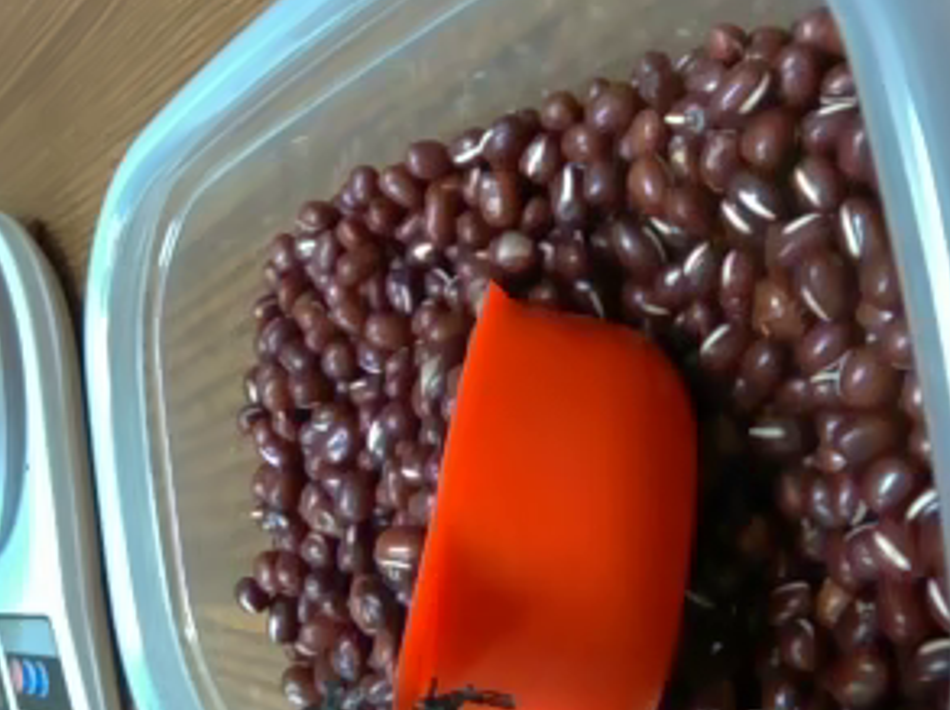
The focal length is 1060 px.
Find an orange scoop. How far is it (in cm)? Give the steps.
Position in the image: (556, 546)
Endpoints: (430, 528), (681, 583)
Size in pixels = √((681 - 430)² + (583 - 528)²) = 257 px
Physical size ≈ 3.1 cm
Distance = focal length × physical size / size in pixels = 1060 × 3.1 / 257 = 12.8 cm
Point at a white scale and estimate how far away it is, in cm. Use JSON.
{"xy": [24, 598], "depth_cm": 38.4}
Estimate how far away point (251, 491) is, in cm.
19.4
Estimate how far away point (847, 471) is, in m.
0.119
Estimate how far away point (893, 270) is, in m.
0.111
